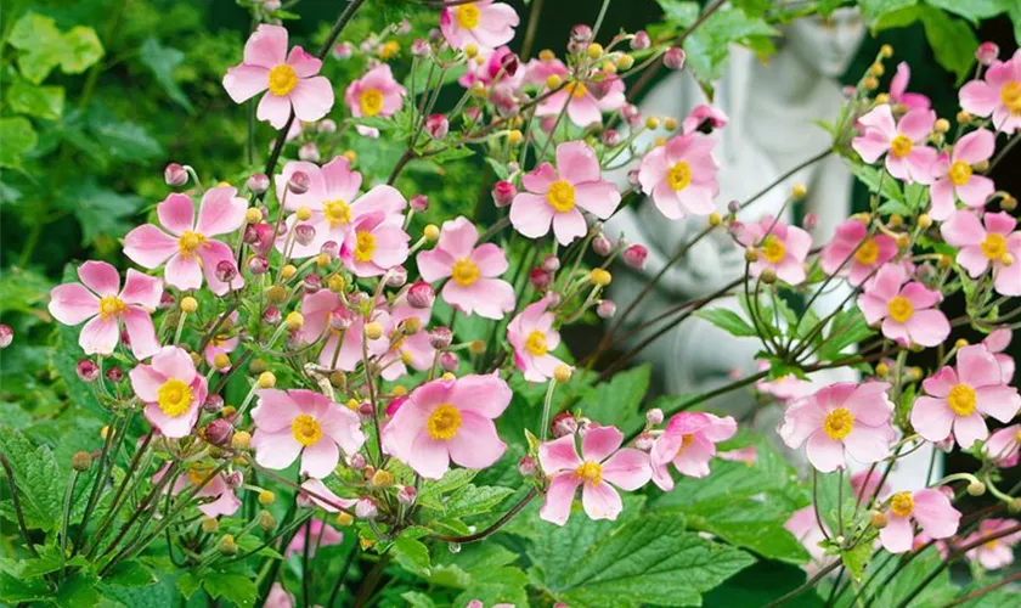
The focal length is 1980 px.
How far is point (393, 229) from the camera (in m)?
0.99
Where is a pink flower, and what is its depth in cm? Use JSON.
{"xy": [449, 424], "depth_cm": 96.0}
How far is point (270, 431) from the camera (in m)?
0.96
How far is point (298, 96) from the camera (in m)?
1.02
